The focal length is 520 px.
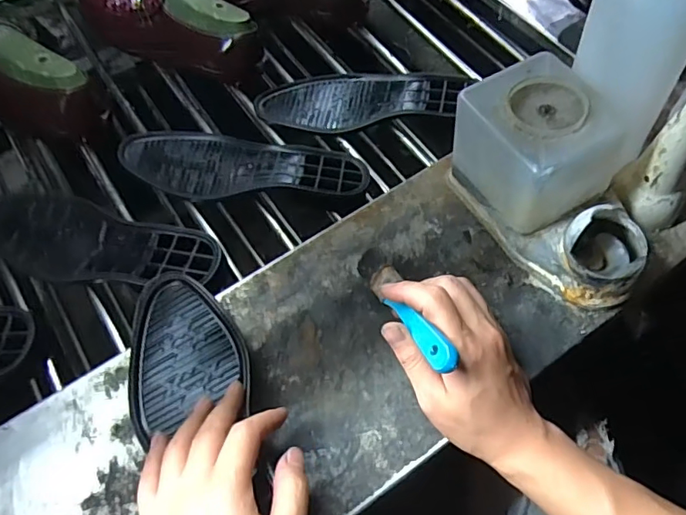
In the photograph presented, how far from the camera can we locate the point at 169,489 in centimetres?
34.0

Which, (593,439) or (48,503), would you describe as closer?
(48,503)

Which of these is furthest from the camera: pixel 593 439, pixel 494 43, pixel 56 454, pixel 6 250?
pixel 494 43

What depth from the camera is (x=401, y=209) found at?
1.733ft

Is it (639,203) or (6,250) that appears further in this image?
(6,250)

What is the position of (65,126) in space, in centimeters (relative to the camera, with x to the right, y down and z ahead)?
(-31.8, -15.0, 65.8)

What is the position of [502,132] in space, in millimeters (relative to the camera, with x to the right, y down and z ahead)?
(129, -100, 415)

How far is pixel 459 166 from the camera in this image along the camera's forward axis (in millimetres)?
500

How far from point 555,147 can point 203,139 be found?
16.59 inches

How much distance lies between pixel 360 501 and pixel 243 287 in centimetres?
22.0

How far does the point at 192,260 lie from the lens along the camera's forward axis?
542 mm

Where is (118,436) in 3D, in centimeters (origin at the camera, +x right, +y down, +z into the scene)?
(-18.3, 14.9, 44.5)

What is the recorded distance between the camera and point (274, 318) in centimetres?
48.2

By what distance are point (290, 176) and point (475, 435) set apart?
1.157 ft

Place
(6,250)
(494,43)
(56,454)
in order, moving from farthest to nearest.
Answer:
(494,43), (6,250), (56,454)

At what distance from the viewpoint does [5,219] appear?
611 millimetres

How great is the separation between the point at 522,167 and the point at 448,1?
0.465 meters

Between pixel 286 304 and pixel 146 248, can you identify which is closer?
pixel 286 304

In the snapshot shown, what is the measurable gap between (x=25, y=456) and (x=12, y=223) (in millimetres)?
272

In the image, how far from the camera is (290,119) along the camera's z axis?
0.671m

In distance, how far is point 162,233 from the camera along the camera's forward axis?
0.563 metres

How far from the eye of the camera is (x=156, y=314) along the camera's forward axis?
48.2 centimetres

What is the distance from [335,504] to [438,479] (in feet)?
2.030
